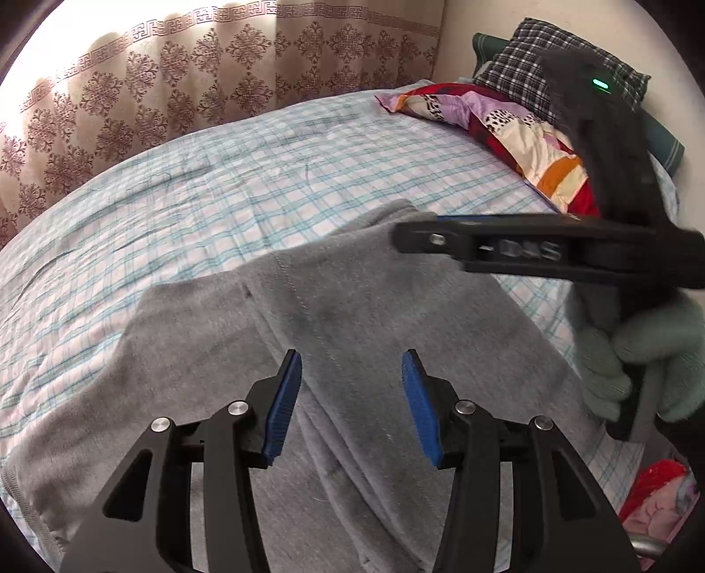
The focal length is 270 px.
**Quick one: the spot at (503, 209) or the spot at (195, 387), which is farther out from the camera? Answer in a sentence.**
The spot at (503, 209) is more distant.

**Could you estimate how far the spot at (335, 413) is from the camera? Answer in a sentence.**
The depth is 14.3 cm.

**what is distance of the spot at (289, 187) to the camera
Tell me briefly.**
Approximately 30.9 cm.

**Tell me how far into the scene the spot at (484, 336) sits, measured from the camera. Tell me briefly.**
Close to 16.2 cm.

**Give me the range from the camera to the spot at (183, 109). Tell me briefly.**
50.5 cm from the camera.

